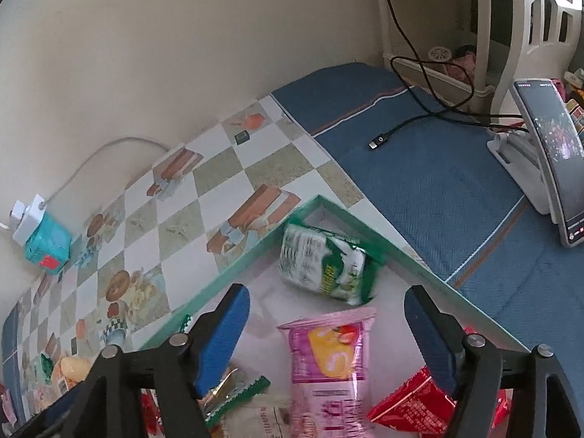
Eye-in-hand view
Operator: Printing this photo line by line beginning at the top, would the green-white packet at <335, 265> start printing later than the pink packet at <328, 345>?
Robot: no
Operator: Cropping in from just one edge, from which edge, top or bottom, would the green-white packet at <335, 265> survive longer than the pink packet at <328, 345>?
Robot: bottom
